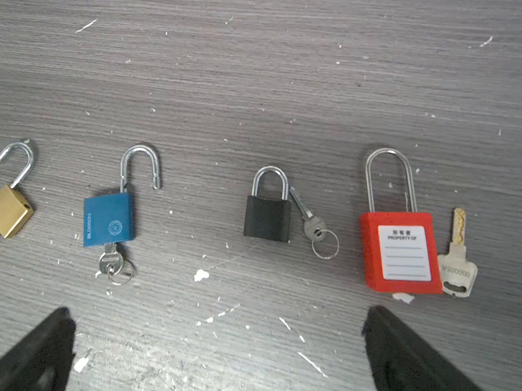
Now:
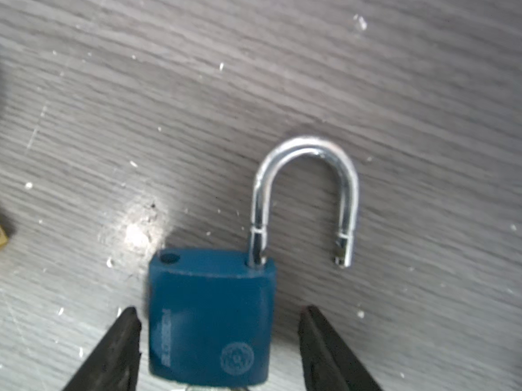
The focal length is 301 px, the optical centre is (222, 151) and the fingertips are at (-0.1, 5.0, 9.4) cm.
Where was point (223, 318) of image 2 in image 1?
[110, 211]
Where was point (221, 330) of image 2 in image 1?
[108, 216]
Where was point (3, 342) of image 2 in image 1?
[24, 265]
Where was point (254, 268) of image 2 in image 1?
[122, 192]
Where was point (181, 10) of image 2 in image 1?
[98, 117]
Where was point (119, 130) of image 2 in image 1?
[78, 160]
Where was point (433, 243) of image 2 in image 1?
[191, 176]
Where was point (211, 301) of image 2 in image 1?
[105, 206]
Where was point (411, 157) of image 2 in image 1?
[176, 147]
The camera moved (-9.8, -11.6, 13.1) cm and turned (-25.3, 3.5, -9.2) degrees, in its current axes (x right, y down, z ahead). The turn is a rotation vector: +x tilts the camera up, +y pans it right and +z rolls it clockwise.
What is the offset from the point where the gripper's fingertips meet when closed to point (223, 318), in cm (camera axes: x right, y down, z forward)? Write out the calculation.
In image 1: (110, 211)
Lens distortion: small
Without the rotation = (110, 211) rotated by (25.3, -3.5, 9.2) degrees = (88, 55)
Shift in y = 55 - 318 = -263 px
Pixels from centre = 55 - 151 = -96 px
Depth = (focal length * move down - pixels from centre * move ahead) / shift = (301 * (-11.6) - (-96) * 13.1) / (-263) = (-3491.6 - (-1257.6)) / (-263) = -2234 / (-263) = 8.5 cm
Right of the camera: about 0.0 cm
Down from the camera: about 4.4 cm
Offset = (right, down, depth) - fingertips = (0.0, 4.4, 8.5) - (-0.1, 5.0, 9.4) = (0.1, -0.6, -0.9) cm
Between the fingers? yes
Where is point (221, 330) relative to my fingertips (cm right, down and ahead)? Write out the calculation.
In image 1: (108, 216)
Lens distortion: small
Without the rotation = (108, 216) rotated by (25.3, -3.5, 9.2) degrees = (86, 60)
Shift in y = 60 - 330 = -270 px
Pixels from centre = 60 - 151 = -91 px
Depth = (focal length * move down - pixels from centre * move ahead) / shift = (301 * (-11.6) - (-91) * 13.1) / (-270) = (-3491.6 - (-1192.1)) / (-270) = -2299.5 / (-270) = 8.5 cm
Right of the camera: about 0.0 cm
Down from the camera: about 4.8 cm
Offset = (right, down, depth) - fingertips = (0.0, 4.8, 8.5) - (-0.1, 5.0, 9.4) = (0.1, -0.2, -0.9) cm
Between the fingers? yes
